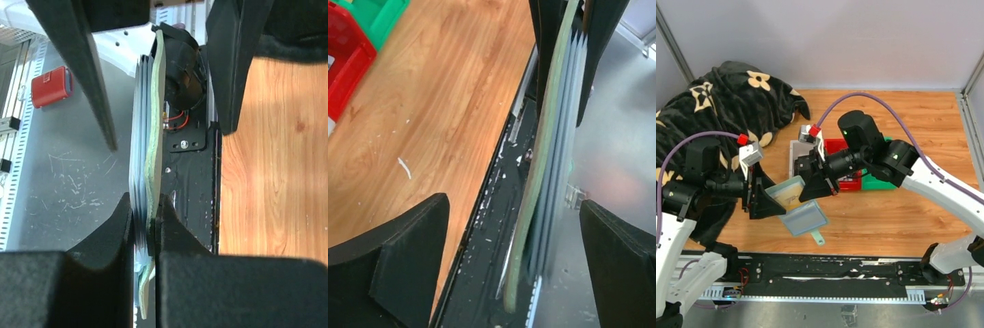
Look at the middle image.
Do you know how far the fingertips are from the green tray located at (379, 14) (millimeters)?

The green tray located at (379, 14) is located 390 millimeters from the end effector's fingertips.

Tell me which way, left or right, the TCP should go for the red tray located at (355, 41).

In the photo, the red tray located at (355, 41) is found to the left of the gripper.

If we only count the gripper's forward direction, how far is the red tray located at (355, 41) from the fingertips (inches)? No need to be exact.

The fingertips would come level with the red tray located at (355, 41) after a forward move of 11 inches.

